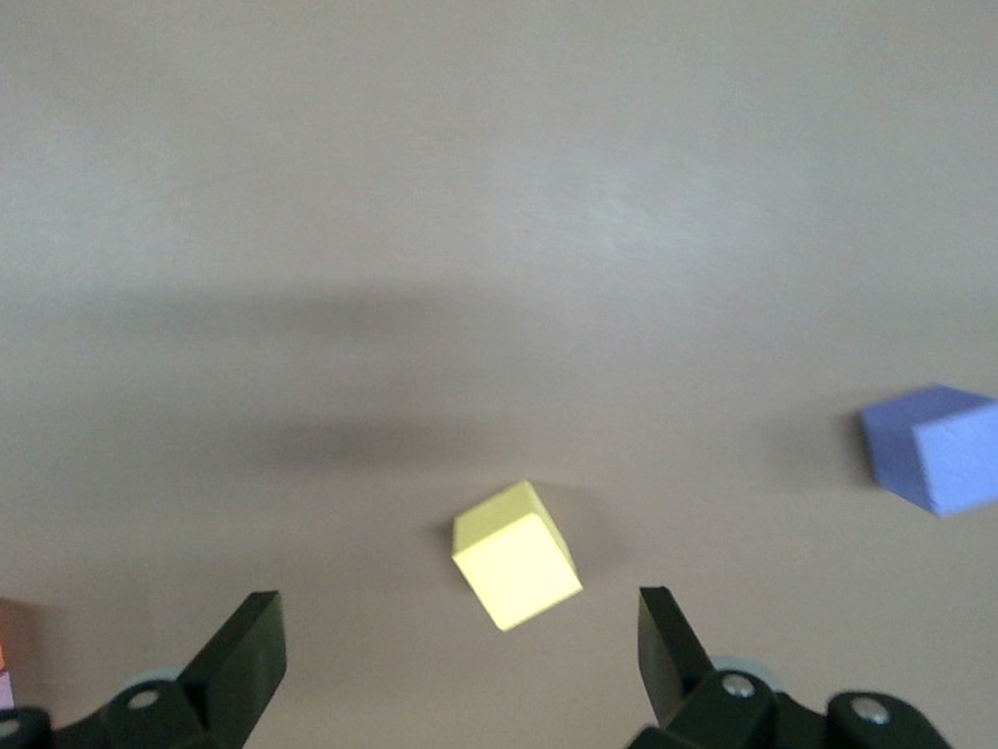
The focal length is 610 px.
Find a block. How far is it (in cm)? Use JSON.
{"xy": [510, 550], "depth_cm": 37.5}
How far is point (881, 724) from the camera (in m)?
0.091
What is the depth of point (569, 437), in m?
0.429
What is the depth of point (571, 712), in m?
0.470
